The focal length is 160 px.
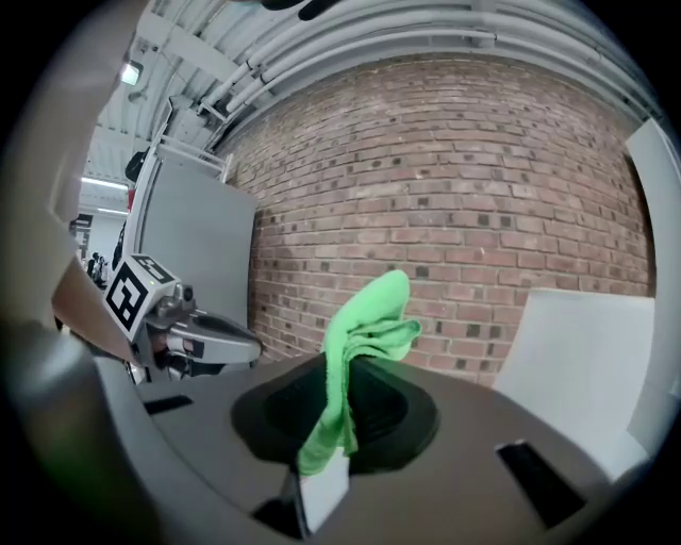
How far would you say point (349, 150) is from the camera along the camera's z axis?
0.618m

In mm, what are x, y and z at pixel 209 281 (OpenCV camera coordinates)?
(-592, 40, 589)

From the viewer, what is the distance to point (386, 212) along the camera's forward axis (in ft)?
1.801

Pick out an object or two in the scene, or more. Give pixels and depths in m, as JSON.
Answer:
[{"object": "cloth", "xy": [362, 330], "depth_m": 0.100}]

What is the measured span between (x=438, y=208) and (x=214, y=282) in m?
0.951

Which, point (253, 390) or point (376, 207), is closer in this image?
point (253, 390)

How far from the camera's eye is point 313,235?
0.678m

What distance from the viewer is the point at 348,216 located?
2.000 feet

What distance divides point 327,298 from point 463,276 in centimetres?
49.6

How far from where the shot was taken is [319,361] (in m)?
0.091

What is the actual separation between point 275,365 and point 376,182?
0.651m

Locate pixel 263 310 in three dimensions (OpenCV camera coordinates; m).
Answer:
(-0.434, 0.206, 0.809)

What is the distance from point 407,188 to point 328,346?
0.597m

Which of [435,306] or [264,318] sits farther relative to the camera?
[264,318]

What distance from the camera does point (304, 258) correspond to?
695 mm

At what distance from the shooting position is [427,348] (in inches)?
18.54

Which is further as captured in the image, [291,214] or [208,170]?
[208,170]

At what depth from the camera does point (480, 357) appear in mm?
393
